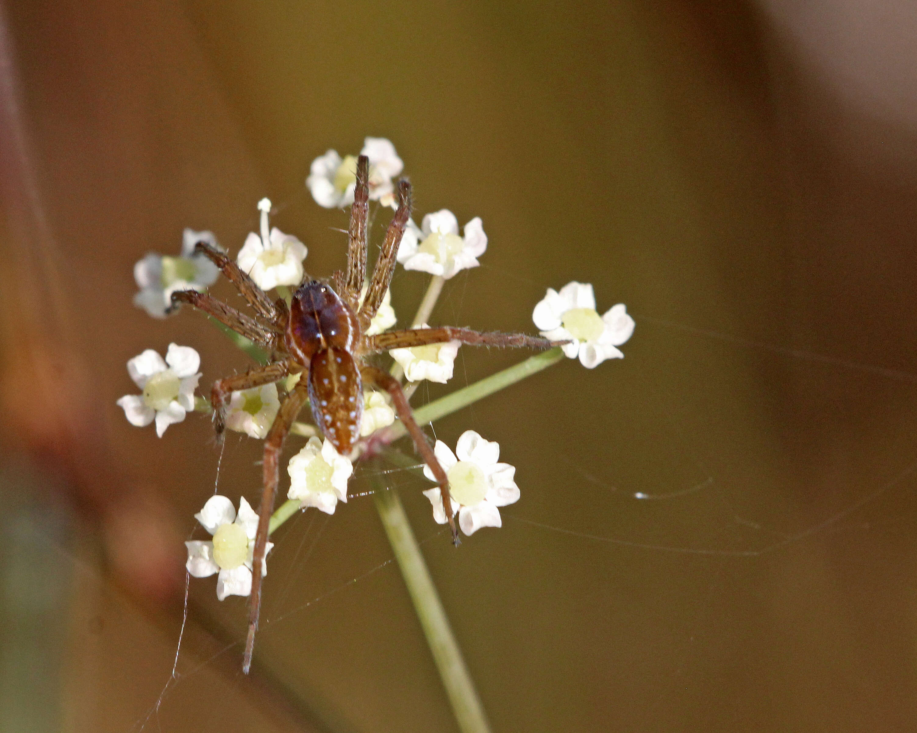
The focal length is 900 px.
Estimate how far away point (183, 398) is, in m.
0.038
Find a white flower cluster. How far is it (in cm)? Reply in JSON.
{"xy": [378, 412], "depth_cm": 3.8}
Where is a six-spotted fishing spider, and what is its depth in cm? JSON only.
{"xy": [326, 357], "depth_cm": 3.8}
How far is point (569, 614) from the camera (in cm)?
5.5
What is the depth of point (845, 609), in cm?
5.4
